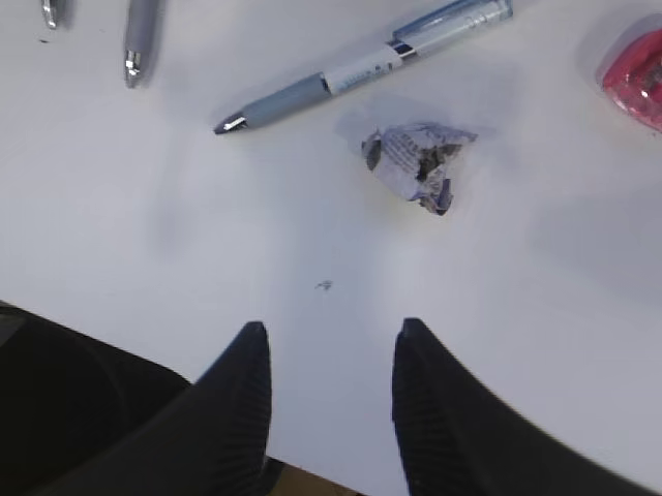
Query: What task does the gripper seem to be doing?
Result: It seems to be moving in with open fingers to pick up something from the table.
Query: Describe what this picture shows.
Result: Two dark gripper fingers reach over a white surface with some pens, a crumpled piece of printed paper, and a shiny red object partly in view at the right edge.
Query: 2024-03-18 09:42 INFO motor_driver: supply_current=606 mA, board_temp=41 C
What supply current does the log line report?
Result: 606 mA
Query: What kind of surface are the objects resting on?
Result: A plain white tabletop
Query: Need to know if the point located at (x=636, y=68) is further from the camera than the point at (x=571, y=403).
Result: nope
